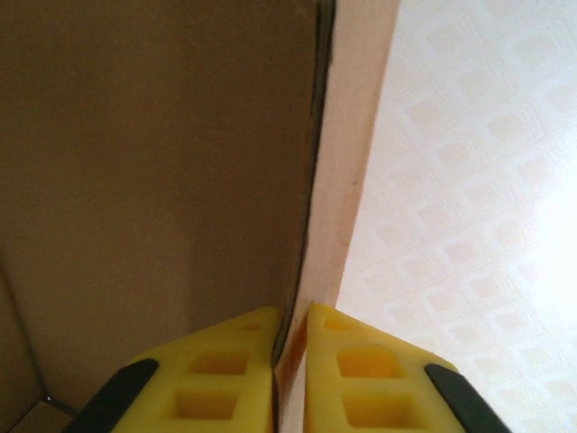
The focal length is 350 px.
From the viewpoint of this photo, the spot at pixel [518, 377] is 39.3 cm away.
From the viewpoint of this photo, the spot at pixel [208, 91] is 9.8 cm away.
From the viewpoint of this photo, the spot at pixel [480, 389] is 41.5 cm away.
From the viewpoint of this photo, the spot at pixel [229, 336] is 7.4 cm away.
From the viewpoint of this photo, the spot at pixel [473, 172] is 33.4 cm away.
